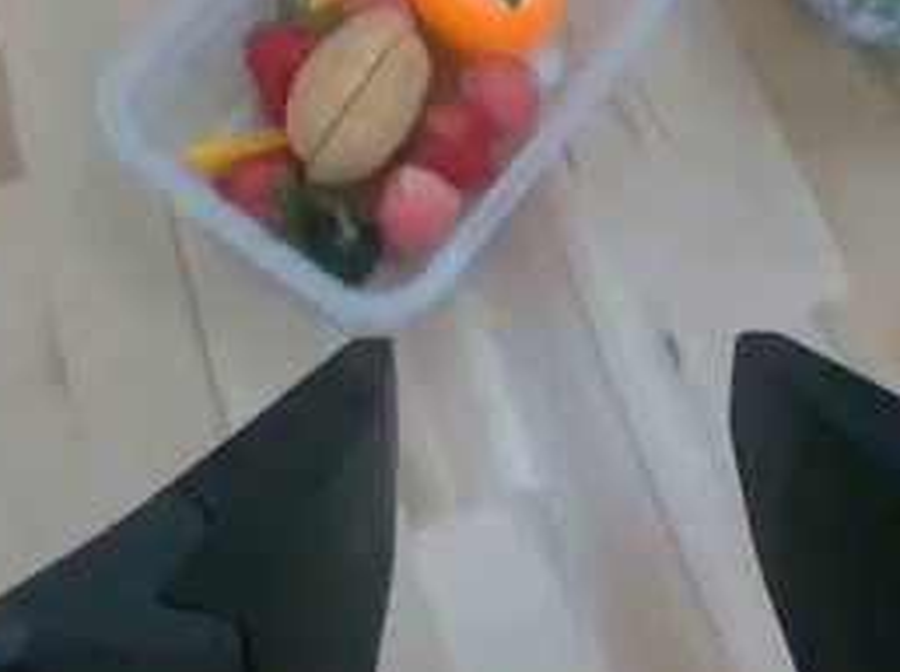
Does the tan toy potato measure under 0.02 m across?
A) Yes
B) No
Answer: B) No
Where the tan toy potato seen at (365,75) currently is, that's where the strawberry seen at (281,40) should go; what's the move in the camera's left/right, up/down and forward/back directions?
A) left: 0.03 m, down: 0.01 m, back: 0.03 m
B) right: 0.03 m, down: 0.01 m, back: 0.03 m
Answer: B) right: 0.03 m, down: 0.01 m, back: 0.03 m
